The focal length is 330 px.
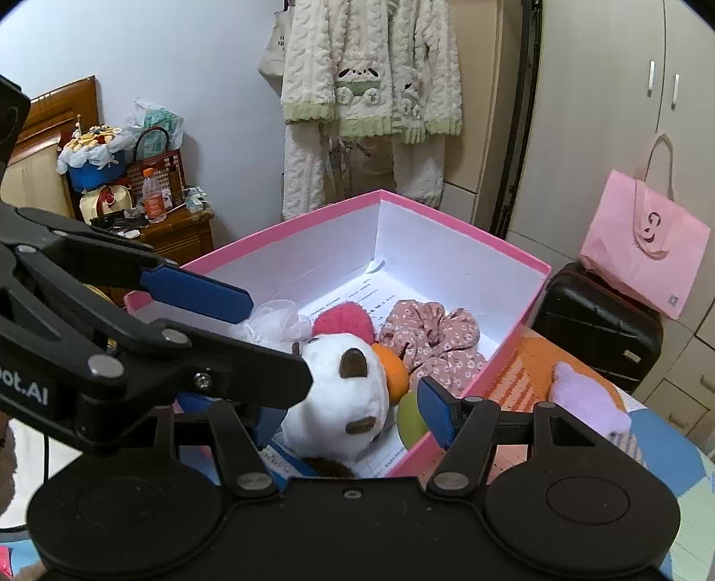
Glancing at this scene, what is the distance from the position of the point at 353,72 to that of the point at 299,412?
0.82 metres

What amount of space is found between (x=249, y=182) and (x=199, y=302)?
137.2 centimetres

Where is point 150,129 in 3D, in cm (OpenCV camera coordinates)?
(-67.3, -60.8, 84.9)

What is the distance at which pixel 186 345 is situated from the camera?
7.4 centimetres

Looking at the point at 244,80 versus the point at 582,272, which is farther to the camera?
the point at 244,80

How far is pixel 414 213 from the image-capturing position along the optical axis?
0.34 meters

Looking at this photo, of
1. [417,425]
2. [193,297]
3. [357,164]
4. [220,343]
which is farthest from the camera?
[357,164]

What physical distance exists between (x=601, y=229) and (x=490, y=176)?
1.645ft

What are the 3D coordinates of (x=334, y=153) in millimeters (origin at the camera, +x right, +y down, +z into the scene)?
(-72, -683, 1341)

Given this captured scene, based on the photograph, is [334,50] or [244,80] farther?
[244,80]

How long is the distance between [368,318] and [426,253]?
10.5 centimetres

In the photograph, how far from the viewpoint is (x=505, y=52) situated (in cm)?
73.3

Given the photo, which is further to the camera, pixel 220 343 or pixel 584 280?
pixel 584 280

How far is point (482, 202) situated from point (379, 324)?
94.0cm

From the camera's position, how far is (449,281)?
343mm

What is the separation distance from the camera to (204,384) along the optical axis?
7.9cm

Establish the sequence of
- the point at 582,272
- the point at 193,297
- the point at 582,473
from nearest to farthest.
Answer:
1. the point at 582,473
2. the point at 193,297
3. the point at 582,272

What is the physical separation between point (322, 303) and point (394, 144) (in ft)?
2.83

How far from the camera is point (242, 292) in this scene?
159mm

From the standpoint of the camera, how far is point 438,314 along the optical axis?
0.31 meters

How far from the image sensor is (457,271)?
33.1 cm

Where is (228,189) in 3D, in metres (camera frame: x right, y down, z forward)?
(-0.529, -0.520, 1.298)

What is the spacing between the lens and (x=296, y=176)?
85.6 centimetres
